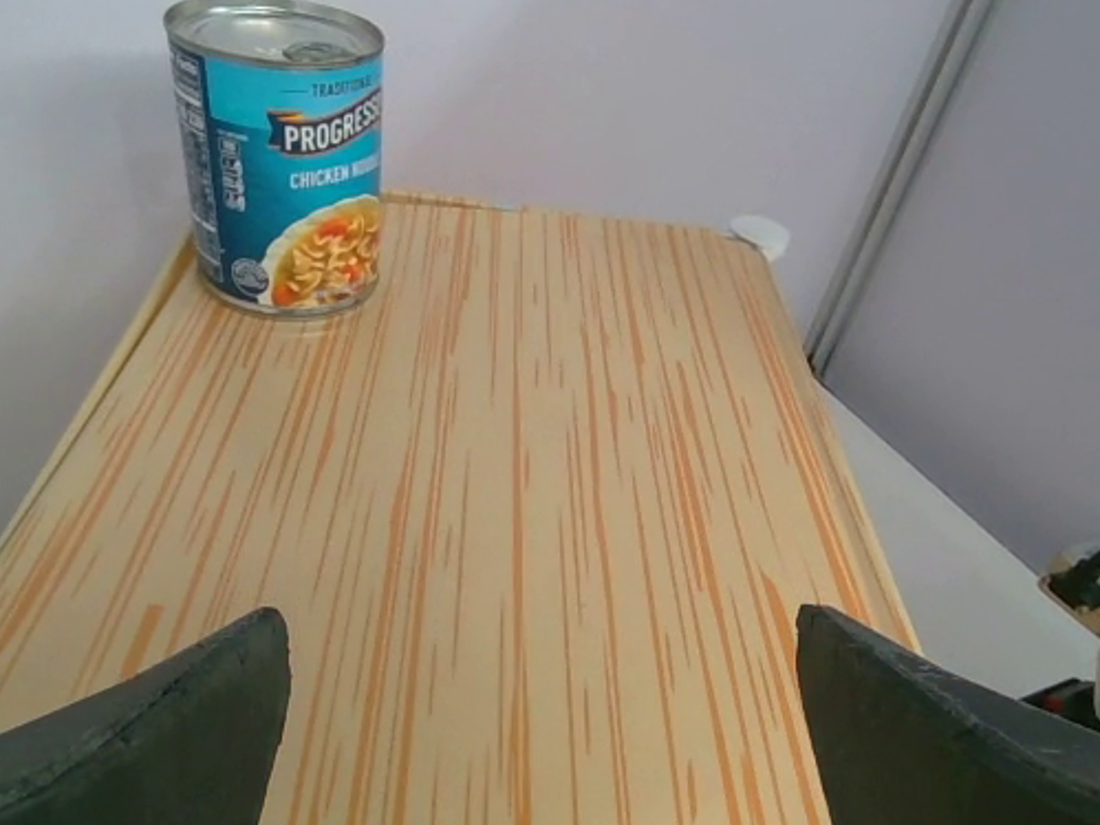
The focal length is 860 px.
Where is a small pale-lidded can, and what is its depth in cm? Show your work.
Location: (274, 73)
Edge pixels: (186, 155), (380, 155)
Size in the image = 380 − 186 = 194 px
Actual size ≈ 7.9 cm
Depth = focal length × actual size ÷ size in the image = 860 × 7.9 ÷ 194 = 35.0 cm
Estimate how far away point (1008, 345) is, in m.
0.820
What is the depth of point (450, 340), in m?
0.391
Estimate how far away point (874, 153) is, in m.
0.839
